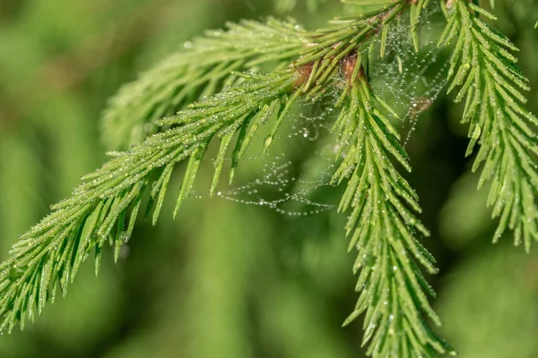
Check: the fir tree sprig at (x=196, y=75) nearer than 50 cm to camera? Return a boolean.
true
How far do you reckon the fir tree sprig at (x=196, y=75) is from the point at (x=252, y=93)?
As the crow flies, the fir tree sprig at (x=196, y=75) to the point at (x=252, y=93) is 6.0 cm.
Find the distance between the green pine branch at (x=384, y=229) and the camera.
From the viewpoint of this photo, the green pine branch at (x=384, y=229) is 19.9 cm away.
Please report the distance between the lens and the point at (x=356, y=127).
The range from the camera to the point at (x=356, y=127) is 21.0 cm.
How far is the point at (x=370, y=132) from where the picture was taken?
The camera is separated from the point at (x=370, y=132) by 20.8 cm.
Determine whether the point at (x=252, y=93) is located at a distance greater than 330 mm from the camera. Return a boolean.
false
